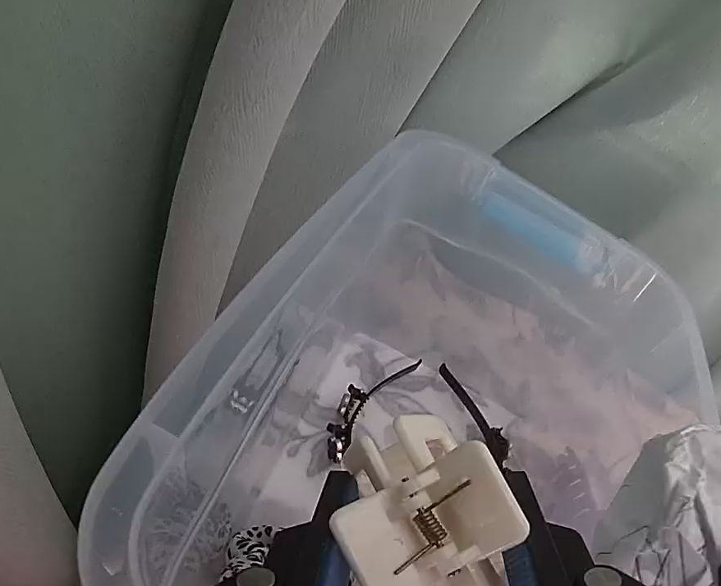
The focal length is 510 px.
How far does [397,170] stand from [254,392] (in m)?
0.142

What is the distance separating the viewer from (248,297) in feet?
0.495

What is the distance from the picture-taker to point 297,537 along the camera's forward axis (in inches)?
3.58

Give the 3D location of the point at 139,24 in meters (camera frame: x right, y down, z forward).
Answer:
(-0.095, -0.114, 0.176)

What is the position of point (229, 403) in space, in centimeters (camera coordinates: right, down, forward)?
(-4.1, 3.3, 15.1)

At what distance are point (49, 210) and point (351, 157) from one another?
17.6cm

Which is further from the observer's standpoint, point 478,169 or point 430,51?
point 478,169

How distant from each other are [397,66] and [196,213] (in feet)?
0.440

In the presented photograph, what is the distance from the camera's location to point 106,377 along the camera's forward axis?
0.319 meters

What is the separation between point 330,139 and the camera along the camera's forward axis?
0.285 meters

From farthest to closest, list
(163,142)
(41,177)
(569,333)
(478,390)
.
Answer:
(478,390)
(569,333)
(163,142)
(41,177)

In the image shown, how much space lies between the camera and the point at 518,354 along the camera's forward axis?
37.8 cm

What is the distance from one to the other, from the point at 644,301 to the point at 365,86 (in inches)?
8.59

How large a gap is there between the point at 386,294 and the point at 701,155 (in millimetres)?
261

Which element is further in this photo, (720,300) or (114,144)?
(720,300)

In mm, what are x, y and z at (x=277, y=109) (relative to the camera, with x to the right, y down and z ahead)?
(-37, -78, 203)

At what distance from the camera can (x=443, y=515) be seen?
0.092 metres

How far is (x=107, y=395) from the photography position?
330mm

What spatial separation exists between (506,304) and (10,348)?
319mm

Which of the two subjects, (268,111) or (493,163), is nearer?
(268,111)

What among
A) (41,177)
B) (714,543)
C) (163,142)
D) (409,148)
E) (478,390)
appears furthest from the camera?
(478,390)

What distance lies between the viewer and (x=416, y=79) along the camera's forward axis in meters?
0.275

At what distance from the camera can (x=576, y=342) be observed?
336 mm
